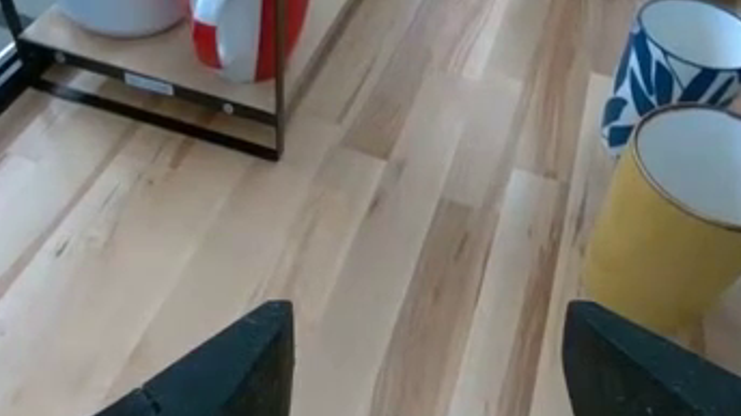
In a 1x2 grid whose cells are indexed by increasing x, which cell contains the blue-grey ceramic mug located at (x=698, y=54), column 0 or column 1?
column 1
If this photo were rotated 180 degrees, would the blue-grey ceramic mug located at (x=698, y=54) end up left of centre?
yes
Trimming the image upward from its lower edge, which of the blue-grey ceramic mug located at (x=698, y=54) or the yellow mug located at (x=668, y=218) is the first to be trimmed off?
the yellow mug
